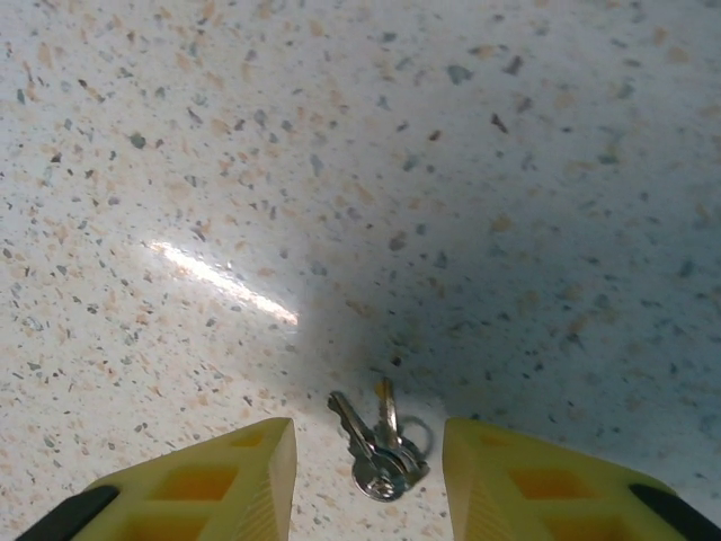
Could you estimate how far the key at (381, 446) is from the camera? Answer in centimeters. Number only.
10.7

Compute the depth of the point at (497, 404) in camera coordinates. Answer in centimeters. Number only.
9.9

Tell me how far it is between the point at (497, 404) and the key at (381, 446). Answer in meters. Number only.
0.030

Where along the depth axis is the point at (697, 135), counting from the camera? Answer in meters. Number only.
0.077

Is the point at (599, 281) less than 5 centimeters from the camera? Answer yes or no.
no

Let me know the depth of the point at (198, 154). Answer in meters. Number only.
0.097

